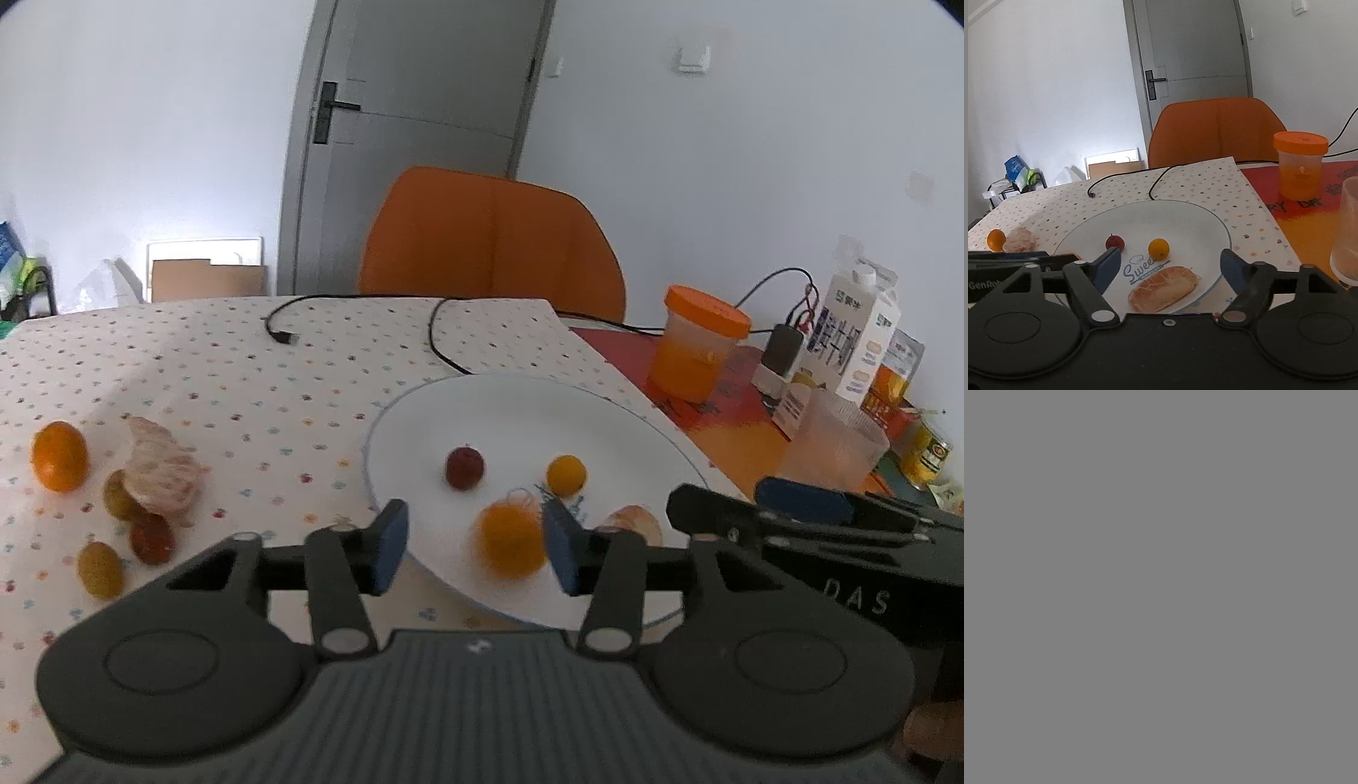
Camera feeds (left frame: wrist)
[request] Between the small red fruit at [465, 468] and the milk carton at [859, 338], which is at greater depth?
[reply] The milk carton.
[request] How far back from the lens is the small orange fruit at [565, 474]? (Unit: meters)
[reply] Estimated at 0.27 meters.
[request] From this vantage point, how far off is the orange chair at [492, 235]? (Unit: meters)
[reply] 0.75 meters or so.
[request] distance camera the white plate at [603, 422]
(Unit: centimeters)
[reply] It's 32 centimeters away.
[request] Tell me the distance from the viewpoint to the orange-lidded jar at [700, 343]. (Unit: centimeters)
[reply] Roughly 43 centimeters from the viewpoint.
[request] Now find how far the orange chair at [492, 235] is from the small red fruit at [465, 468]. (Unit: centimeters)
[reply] Somewhere around 59 centimeters.
